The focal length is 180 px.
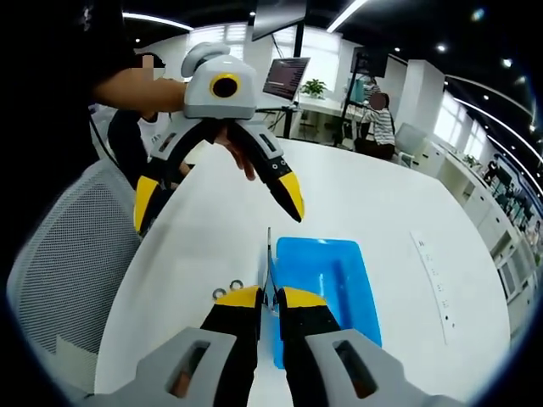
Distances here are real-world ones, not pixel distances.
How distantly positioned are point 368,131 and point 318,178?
2.14m

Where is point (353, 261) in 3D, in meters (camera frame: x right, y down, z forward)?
(0.118, 0.081, 0.238)

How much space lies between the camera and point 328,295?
230 mm

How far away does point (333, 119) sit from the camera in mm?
2431

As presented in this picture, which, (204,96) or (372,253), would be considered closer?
(204,96)

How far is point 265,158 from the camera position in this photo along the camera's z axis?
0.587ft

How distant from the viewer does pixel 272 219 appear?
34.1 centimetres

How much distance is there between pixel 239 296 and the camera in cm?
8.9

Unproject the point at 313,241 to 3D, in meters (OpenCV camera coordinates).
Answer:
(0.056, 0.048, 0.243)

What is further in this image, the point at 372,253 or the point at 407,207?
the point at 407,207

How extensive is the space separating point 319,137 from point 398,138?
136.2 cm

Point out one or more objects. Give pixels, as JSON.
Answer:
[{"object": "tweezers", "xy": [269, 255]}]

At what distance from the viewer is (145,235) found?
0.909ft

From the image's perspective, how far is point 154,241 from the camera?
262 millimetres

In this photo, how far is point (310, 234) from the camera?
0.32 metres

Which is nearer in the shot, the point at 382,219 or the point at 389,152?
the point at 382,219

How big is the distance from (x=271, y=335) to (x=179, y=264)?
0.555 feet

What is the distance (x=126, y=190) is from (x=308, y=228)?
1.146 ft
